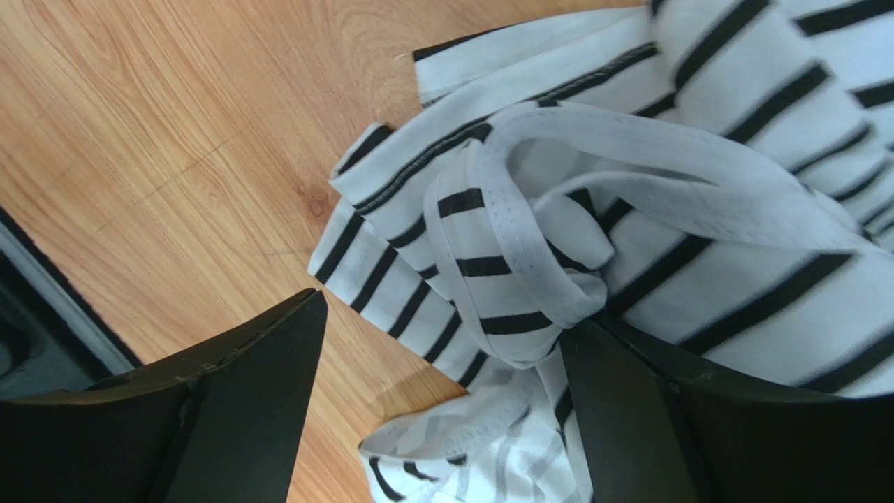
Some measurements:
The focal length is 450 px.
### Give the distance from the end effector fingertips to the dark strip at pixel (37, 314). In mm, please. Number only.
188

